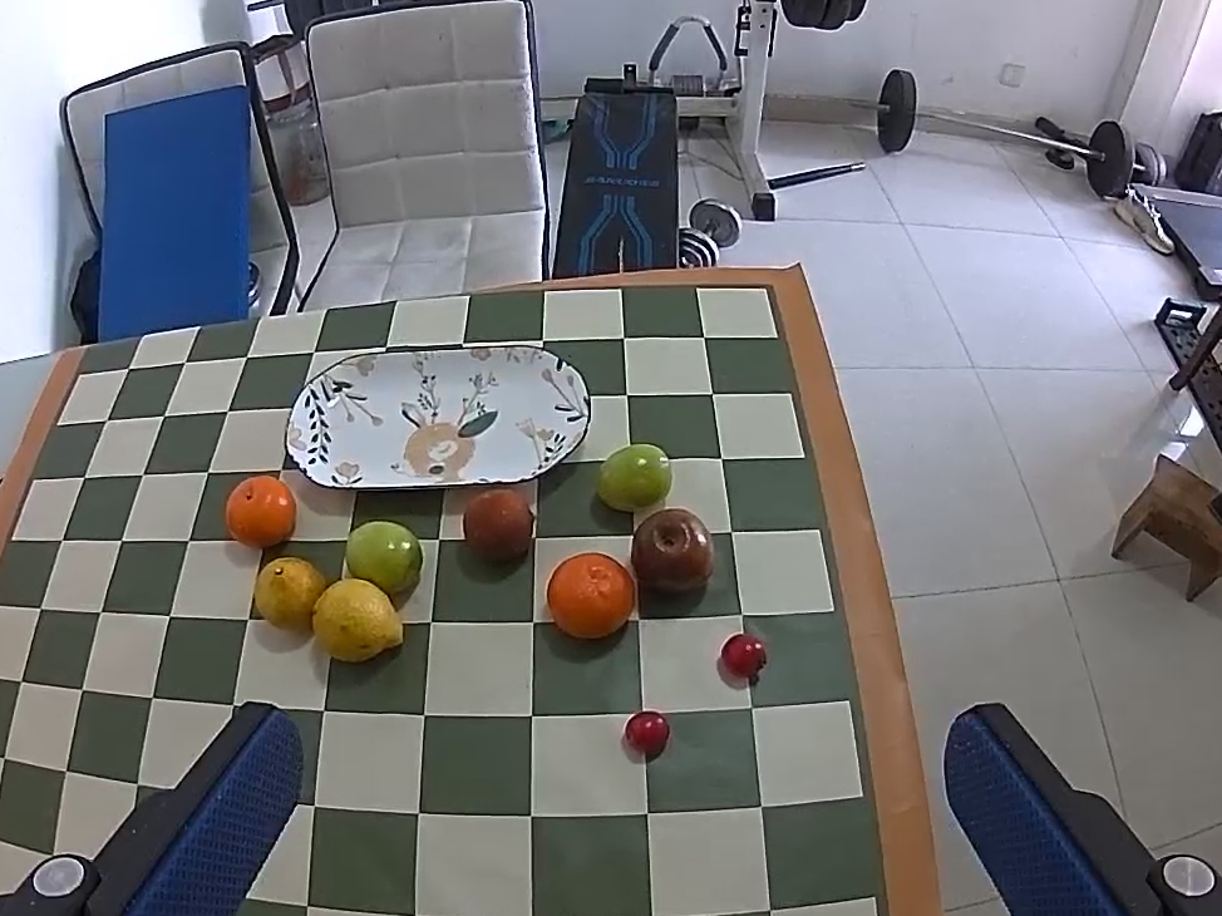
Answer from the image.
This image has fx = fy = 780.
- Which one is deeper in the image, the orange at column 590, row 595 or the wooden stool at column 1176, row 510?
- the wooden stool
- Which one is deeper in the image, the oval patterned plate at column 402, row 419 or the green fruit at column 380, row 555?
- the oval patterned plate
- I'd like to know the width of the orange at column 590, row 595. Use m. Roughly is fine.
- Something like 0.06 meters.
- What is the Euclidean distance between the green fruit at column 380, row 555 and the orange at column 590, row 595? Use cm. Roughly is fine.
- Estimated: 16 centimeters.
